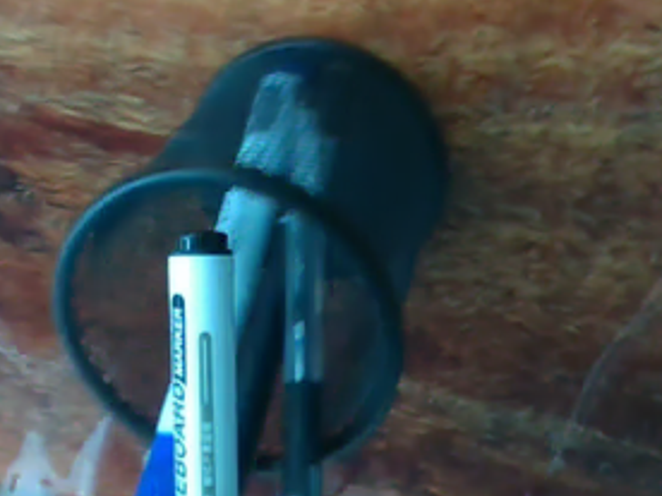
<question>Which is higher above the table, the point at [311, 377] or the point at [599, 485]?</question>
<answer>The point at [311, 377]</answer>
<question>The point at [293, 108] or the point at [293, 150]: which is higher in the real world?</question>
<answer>The point at [293, 150]</answer>
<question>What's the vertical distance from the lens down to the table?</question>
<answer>30.5 centimeters</answer>
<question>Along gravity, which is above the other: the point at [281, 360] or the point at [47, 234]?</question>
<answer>The point at [281, 360]</answer>
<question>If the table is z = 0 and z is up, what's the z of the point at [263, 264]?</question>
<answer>6.4 centimeters</answer>
